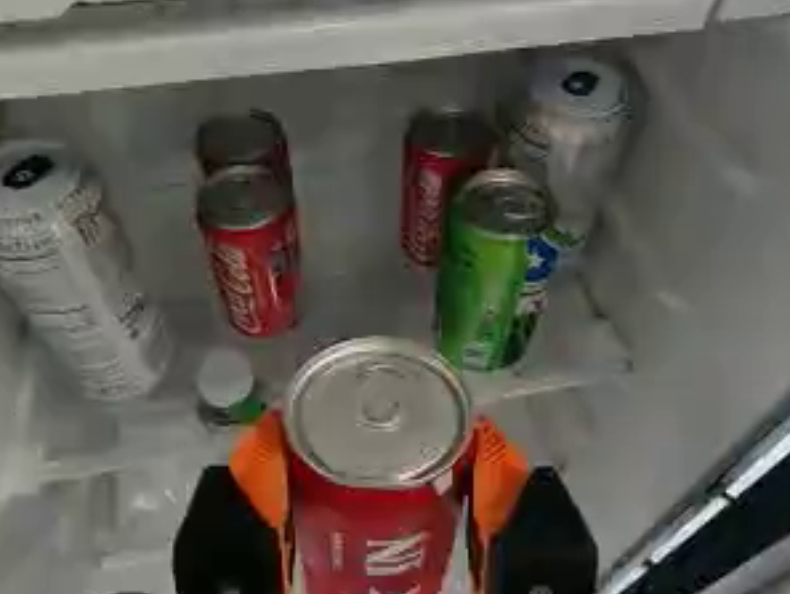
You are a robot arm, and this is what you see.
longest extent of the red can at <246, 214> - 10.8 cm
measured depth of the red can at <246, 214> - 36.2 cm
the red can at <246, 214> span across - 5.2 cm
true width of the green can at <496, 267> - 5.7 cm
